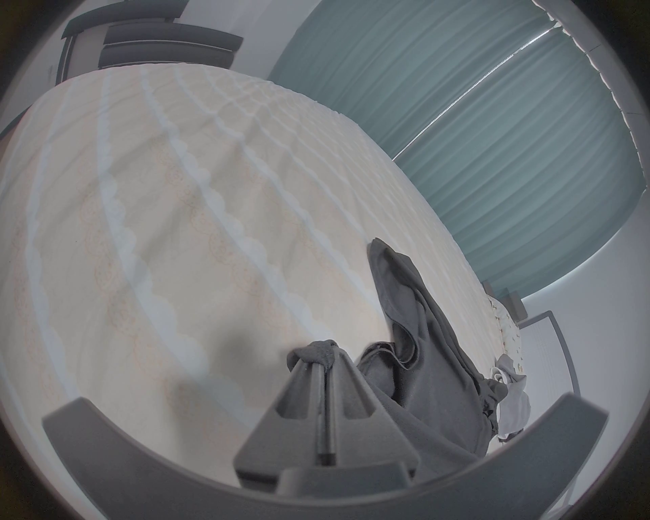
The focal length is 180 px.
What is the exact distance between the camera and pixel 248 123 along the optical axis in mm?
212

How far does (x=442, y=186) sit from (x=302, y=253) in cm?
145.8

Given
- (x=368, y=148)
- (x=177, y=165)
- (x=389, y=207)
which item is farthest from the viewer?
(x=368, y=148)

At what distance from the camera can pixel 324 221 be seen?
20.0 centimetres

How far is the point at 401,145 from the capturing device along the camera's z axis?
113.9cm

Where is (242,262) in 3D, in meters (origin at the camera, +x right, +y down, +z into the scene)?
(-0.058, 0.002, 0.120)

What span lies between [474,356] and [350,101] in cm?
177.9

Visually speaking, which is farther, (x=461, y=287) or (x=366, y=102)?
(x=366, y=102)

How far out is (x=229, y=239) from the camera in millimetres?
121

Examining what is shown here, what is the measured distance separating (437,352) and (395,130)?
4.891ft

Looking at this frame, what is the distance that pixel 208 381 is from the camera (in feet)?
0.237

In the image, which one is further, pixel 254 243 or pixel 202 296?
pixel 254 243

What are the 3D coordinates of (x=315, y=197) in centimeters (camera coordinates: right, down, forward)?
(-1.1, -7.8, 21.4)

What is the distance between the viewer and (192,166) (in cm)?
12.5

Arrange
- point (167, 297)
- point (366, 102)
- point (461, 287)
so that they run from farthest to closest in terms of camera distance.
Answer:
point (366, 102) > point (461, 287) > point (167, 297)

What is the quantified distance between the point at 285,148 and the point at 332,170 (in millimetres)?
95

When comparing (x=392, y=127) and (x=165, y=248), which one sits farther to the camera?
(x=392, y=127)

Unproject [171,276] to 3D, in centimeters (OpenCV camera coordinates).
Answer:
(-9.3, 1.0, 8.6)

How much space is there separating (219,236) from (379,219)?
0.869 feet

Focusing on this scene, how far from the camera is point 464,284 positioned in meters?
0.559

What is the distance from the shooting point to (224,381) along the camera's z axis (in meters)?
0.077

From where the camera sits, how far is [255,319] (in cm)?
10.7

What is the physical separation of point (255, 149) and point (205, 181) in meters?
0.095
